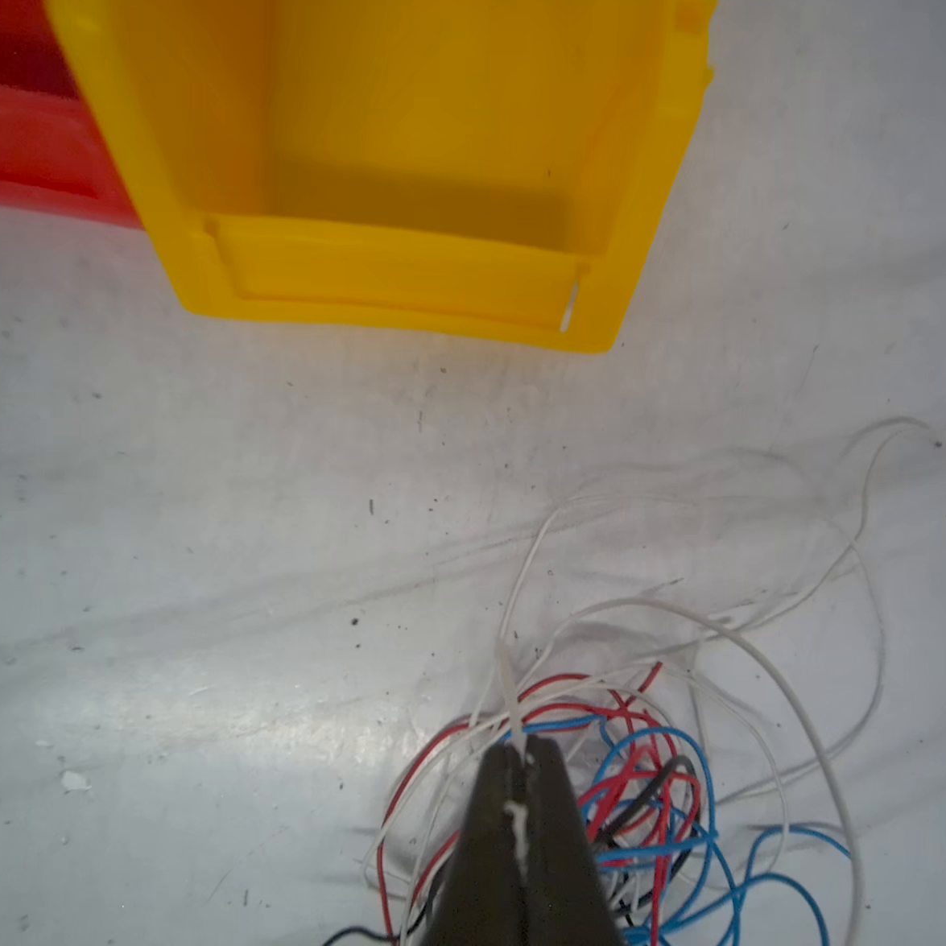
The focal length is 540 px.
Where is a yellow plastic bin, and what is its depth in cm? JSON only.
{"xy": [394, 152], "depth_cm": 17.6}
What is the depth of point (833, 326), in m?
0.198
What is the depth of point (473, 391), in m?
0.184
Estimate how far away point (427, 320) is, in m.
0.153
